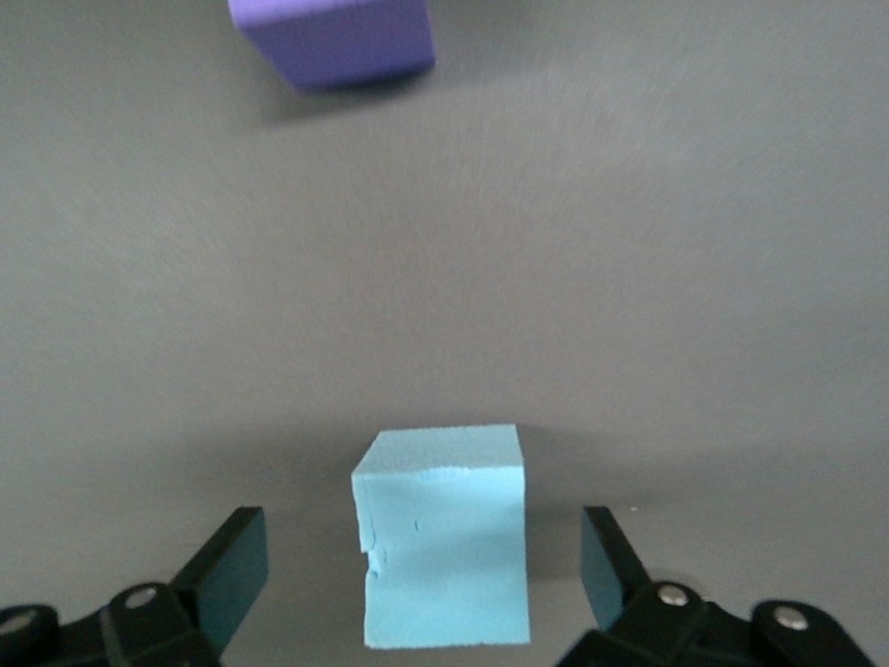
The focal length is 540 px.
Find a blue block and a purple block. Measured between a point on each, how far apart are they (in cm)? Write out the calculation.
Blue block: pixel (445, 535), depth ≈ 17.4 cm
Purple block: pixel (334, 39), depth ≈ 18.9 cm
Gap across the image ≈ 17.4 cm
Depth gap = 18.9 - 17.4 = 1.5 cm
Distance = √(gap across the image² + depth gap²) = √(17.4² + 1.5²) = 17.5 cm
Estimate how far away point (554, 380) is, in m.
0.236
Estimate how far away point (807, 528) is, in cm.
23.8
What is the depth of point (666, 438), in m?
0.237
